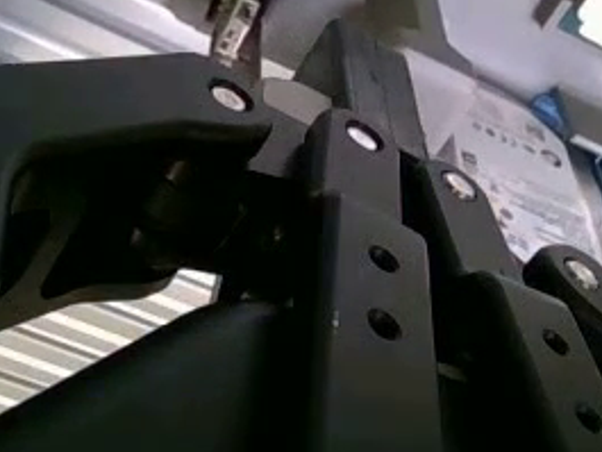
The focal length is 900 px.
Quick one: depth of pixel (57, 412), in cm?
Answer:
6.9 centimetres
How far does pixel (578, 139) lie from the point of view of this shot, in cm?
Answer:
36.4 centimetres
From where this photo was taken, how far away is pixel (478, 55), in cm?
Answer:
38.2 centimetres
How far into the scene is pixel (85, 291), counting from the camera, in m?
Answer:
0.106 metres
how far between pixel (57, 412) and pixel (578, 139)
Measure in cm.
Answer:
32.7 centimetres
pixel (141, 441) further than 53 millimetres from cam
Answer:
Yes
